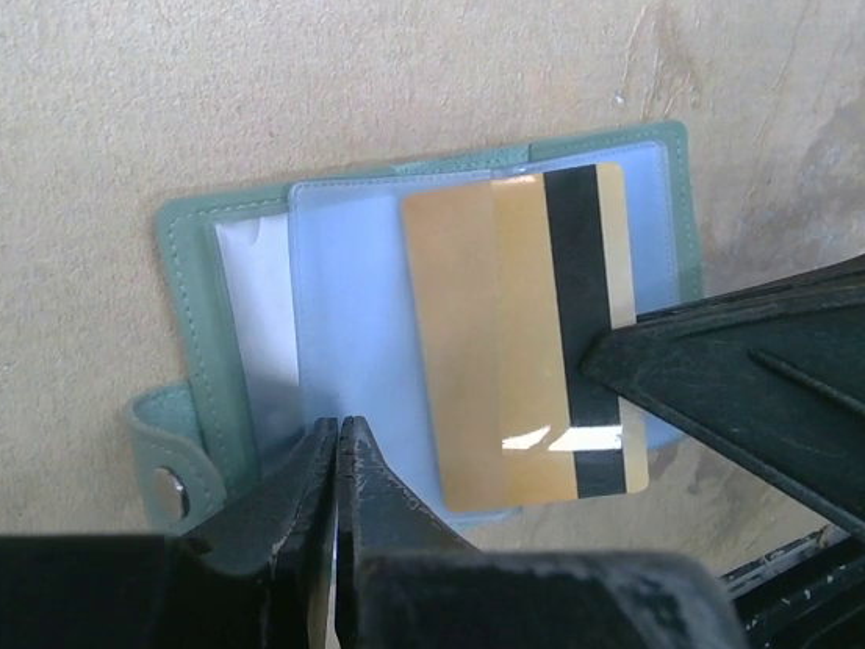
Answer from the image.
What's the actual width across the gold card (centimetres)? A rough figure will do. Leave out the unit.
Answer: 5
How far back from the lens is the gold card (centimetres)? A rough figure will do. Leave out the unit.
Answer: 15
Estimate the physical length of the gold card from the picture. In centimetres, please. A rough figure will do. Leave out the unit.
Answer: 8
